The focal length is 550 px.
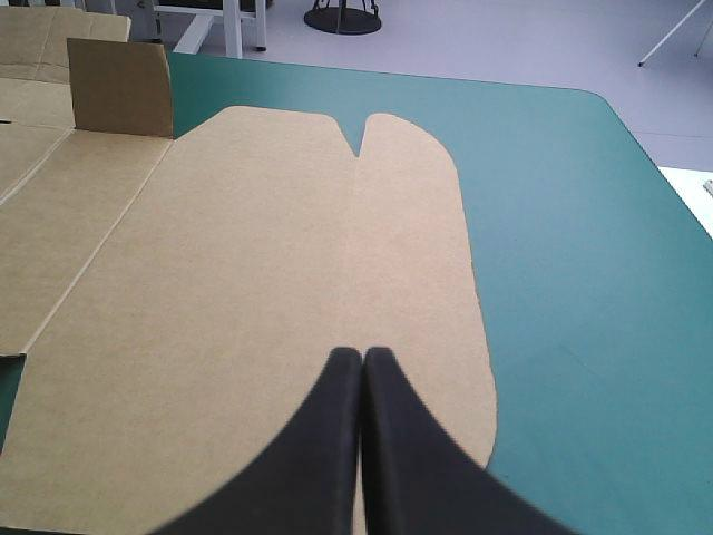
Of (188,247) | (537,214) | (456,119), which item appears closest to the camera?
(188,247)

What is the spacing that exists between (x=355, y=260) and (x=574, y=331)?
0.162m

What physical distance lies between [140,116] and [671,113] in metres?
2.497

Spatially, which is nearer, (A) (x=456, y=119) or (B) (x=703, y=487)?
(B) (x=703, y=487)

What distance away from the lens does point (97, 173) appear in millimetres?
466

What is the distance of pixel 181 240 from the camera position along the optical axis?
16.17 inches

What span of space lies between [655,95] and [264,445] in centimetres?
278.6

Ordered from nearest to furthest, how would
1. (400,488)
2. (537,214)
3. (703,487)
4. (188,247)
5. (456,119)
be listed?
1. (400,488)
2. (703,487)
3. (188,247)
4. (537,214)
5. (456,119)

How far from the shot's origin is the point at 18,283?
0.359 metres

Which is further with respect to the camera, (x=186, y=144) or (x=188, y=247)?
(x=186, y=144)

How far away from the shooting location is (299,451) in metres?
0.078

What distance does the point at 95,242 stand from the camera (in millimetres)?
399

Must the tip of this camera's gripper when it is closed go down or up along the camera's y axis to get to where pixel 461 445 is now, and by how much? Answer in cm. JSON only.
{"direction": "down", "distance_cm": 8.0}

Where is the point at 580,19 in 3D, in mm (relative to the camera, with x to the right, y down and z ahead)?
(1390, -1367, 3421)

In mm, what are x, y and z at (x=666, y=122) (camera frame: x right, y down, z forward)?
(1305, -500, 2329)

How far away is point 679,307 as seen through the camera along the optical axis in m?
0.414

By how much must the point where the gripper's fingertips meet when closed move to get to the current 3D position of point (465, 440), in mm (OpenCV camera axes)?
(59, 78, 183)

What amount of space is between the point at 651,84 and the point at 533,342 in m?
2.761

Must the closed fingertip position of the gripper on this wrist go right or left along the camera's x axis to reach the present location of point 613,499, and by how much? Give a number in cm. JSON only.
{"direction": "right", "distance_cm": 13.3}

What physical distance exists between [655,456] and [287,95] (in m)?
0.496

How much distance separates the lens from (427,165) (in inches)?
21.25

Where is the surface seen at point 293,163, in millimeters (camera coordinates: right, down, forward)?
(-58, -73, 515)

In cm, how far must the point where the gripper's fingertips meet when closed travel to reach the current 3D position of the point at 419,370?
22.6

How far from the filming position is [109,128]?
1.707 feet

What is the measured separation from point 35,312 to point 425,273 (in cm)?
26.0

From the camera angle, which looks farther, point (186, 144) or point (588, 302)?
point (186, 144)

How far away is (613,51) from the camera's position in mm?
2981
